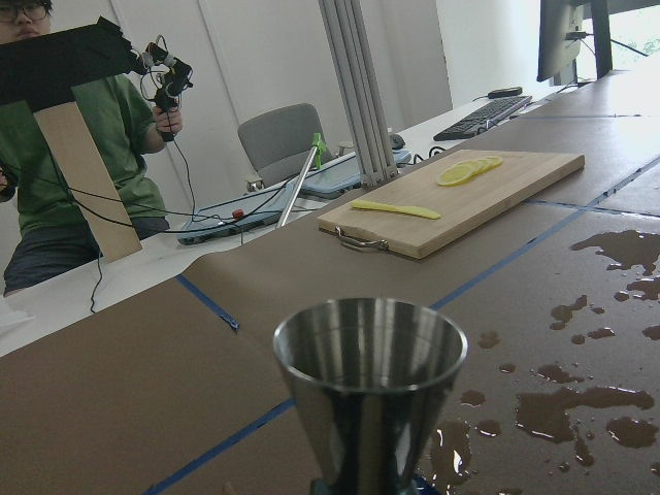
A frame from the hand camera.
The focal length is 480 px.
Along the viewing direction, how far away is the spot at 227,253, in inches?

It's roughly 29.6 in from the lens.

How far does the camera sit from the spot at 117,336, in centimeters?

Somewhere near 58.6 cm.

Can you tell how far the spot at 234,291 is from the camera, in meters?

Roughly 0.618 m from the viewpoint.

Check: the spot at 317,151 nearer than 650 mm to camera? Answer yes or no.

no

